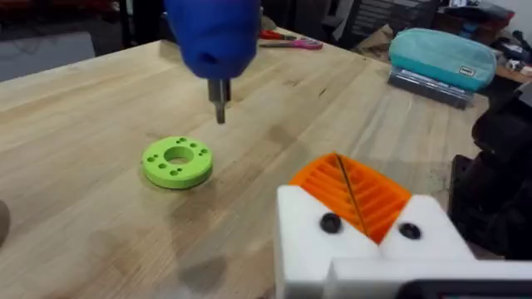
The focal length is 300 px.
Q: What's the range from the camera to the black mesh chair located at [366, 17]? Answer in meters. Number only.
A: 1.718
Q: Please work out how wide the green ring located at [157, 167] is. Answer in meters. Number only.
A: 0.086
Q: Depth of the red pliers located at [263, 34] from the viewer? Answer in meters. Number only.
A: 0.883
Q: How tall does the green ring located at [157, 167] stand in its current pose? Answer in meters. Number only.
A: 0.021
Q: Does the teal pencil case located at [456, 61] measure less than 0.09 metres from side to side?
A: no
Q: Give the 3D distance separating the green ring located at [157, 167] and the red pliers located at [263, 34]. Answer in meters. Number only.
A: 0.640
